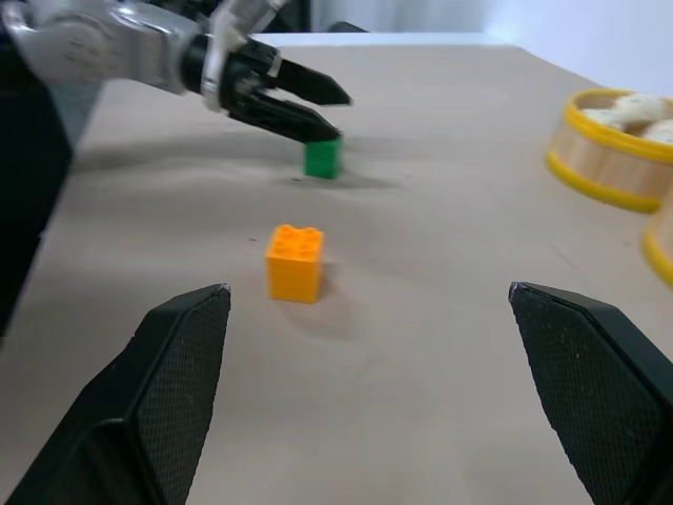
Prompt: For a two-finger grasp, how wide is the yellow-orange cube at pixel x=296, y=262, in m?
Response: 0.032

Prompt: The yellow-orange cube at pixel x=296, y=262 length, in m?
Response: 0.046

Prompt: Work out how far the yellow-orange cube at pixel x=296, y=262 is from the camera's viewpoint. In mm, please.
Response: 242

